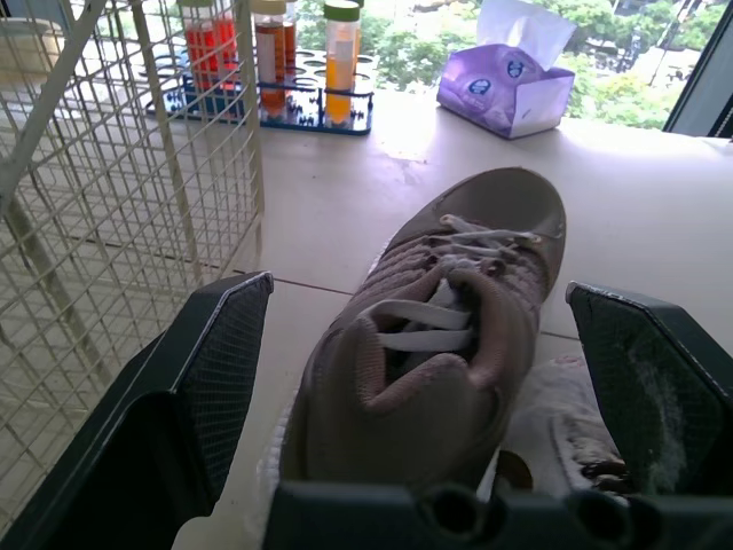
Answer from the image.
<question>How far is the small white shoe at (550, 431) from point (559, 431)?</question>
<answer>0.3 cm</answer>
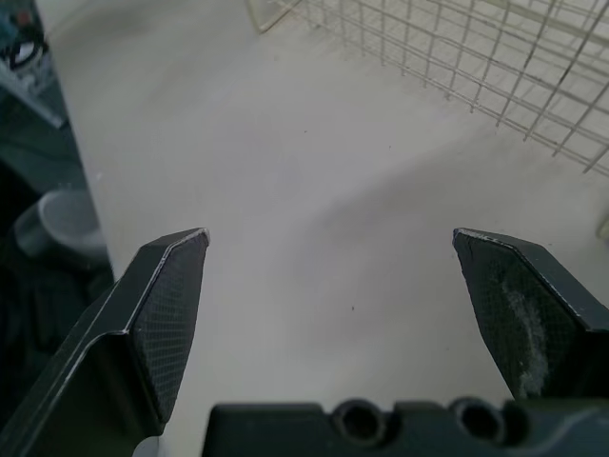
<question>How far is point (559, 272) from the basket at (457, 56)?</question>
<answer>18.4 cm</answer>
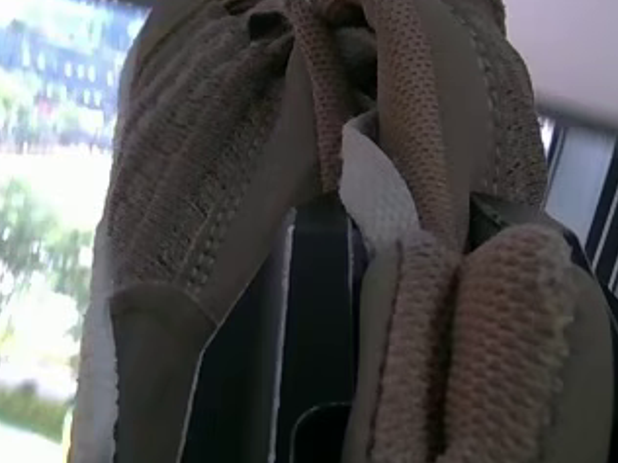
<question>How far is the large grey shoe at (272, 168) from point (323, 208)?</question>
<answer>2.7 cm</answer>
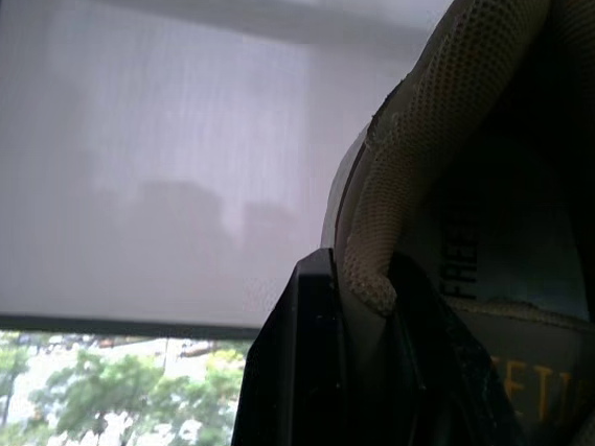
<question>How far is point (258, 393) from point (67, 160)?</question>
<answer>84.3 cm</answer>
